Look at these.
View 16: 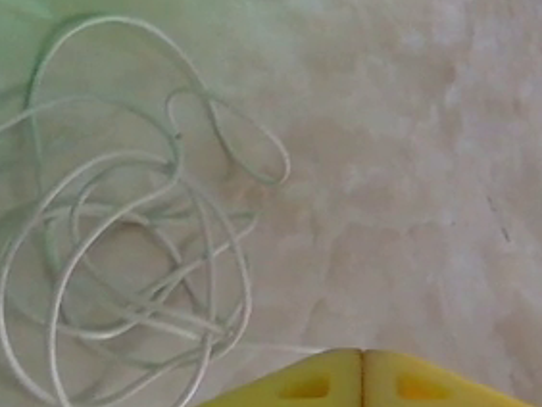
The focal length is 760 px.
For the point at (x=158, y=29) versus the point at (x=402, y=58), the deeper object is the point at (x=402, y=58).
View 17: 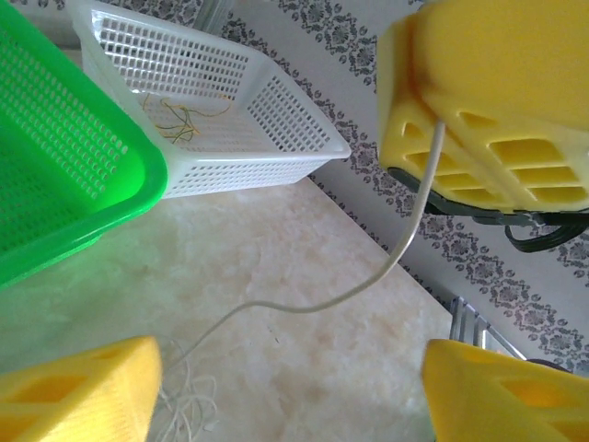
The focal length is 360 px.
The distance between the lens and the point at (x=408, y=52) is 0.064 m.
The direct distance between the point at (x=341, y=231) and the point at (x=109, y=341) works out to 0.401 m.
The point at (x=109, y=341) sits 0.292 m from the camera.
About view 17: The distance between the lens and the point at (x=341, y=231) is 0.607 m.
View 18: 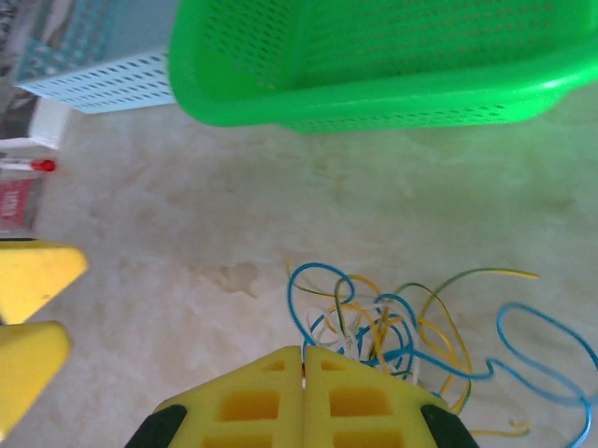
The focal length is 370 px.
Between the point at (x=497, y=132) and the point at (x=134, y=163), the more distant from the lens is the point at (x=134, y=163).
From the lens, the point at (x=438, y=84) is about 0.146 m away.
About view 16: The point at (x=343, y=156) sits 0.266 m from the camera.
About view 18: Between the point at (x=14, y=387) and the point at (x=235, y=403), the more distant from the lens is the point at (x=14, y=387).
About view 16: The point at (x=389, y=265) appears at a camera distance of 0.257 m.
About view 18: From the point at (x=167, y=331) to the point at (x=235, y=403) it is 0.272 m.
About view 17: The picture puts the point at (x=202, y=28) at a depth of 0.717 m.
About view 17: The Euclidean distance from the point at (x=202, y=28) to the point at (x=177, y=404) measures 0.691 m.
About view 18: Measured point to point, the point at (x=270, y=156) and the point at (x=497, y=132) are 0.167 m apart.
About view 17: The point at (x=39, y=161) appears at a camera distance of 0.351 m.
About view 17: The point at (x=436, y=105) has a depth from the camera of 0.063 m.
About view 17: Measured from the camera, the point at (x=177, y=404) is 0.289 m away.
